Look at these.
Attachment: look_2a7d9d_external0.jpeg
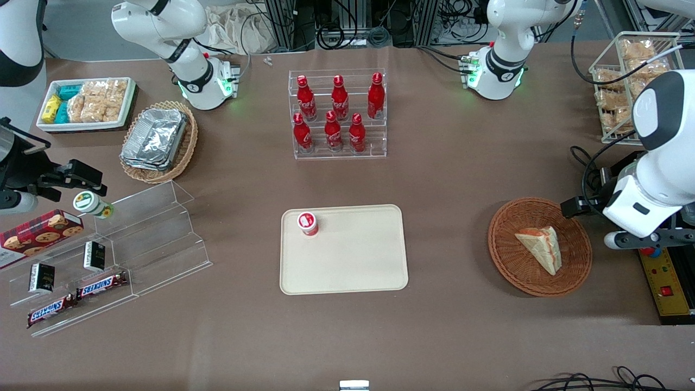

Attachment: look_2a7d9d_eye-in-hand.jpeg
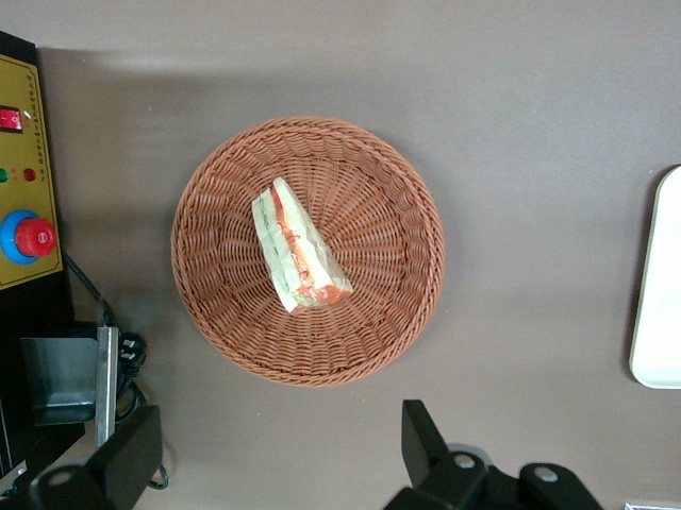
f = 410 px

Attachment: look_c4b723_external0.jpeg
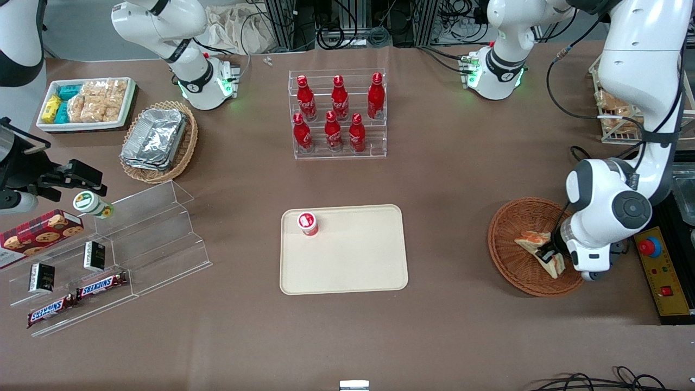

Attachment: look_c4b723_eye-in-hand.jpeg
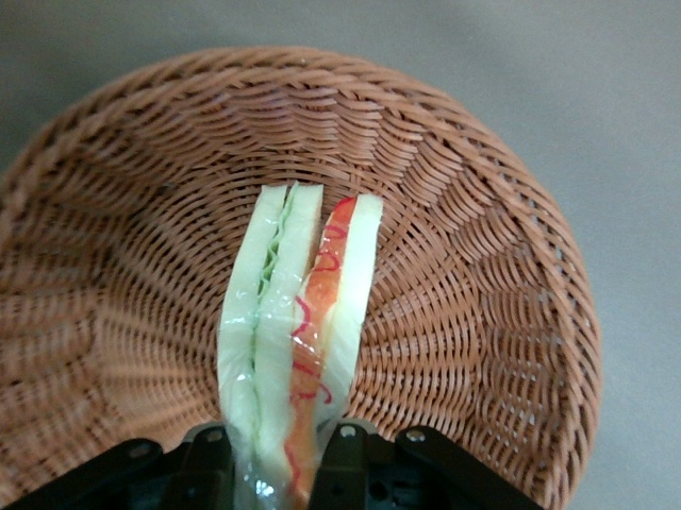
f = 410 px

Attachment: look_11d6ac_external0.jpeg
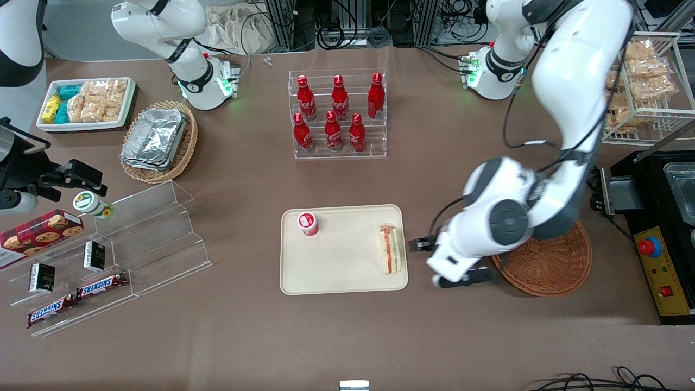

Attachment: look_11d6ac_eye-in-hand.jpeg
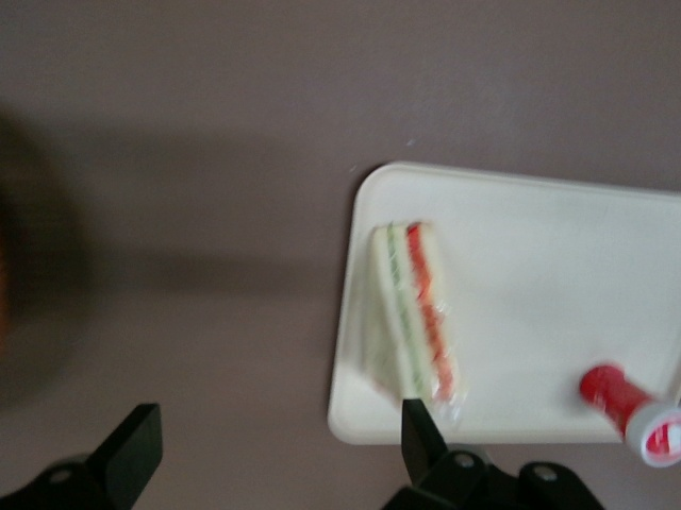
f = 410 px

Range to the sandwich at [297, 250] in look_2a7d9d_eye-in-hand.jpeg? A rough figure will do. The range from the camera to the sandwich at [297, 250] in look_2a7d9d_eye-in-hand.jpeg is 39 centimeters.
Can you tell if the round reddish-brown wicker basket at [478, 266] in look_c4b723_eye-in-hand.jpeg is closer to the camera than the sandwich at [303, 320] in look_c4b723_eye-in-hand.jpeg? No.
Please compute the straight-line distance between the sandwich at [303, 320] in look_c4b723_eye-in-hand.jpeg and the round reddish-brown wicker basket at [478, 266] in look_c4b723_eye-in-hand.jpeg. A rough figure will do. The estimated distance from the round reddish-brown wicker basket at [478, 266] in look_c4b723_eye-in-hand.jpeg to the sandwich at [303, 320] in look_c4b723_eye-in-hand.jpeg is 11 centimeters.
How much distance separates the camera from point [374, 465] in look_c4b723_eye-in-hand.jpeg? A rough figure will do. The distance from the camera to point [374, 465] in look_c4b723_eye-in-hand.jpeg is 11 centimeters.
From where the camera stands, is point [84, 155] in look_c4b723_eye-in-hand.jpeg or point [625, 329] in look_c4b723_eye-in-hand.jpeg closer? Between point [84, 155] in look_c4b723_eye-in-hand.jpeg and point [625, 329] in look_c4b723_eye-in-hand.jpeg, the one closer to the camera is point [84, 155] in look_c4b723_eye-in-hand.jpeg.
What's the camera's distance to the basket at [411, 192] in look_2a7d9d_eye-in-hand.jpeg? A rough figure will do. The z-distance from the camera to the basket at [411, 192] in look_2a7d9d_eye-in-hand.jpeg is 42 centimeters.
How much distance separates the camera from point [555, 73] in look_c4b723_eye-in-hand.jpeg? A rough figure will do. The distance from the camera to point [555, 73] in look_c4b723_eye-in-hand.jpeg comes out to 21 centimeters.
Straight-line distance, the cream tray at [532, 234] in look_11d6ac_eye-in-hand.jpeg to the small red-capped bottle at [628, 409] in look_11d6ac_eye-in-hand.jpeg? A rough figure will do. Taking depth into account, the cream tray at [532, 234] in look_11d6ac_eye-in-hand.jpeg and the small red-capped bottle at [628, 409] in look_11d6ac_eye-in-hand.jpeg are 17 centimeters apart.
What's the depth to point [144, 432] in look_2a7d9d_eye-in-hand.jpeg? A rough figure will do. The depth of point [144, 432] in look_2a7d9d_eye-in-hand.jpeg is 13 centimeters.
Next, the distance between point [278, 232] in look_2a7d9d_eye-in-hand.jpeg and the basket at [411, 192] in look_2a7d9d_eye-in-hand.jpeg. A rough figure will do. Measured point to point, point [278, 232] in look_2a7d9d_eye-in-hand.jpeg and the basket at [411, 192] in look_2a7d9d_eye-in-hand.jpeg are 14 centimeters apart.
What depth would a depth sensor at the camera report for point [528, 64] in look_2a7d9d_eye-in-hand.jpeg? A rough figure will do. The estimated depth of point [528, 64] in look_2a7d9d_eye-in-hand.jpeg from the camera is 44 centimeters.
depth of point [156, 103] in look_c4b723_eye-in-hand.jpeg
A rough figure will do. Point [156, 103] in look_c4b723_eye-in-hand.jpeg sits 17 centimeters from the camera.
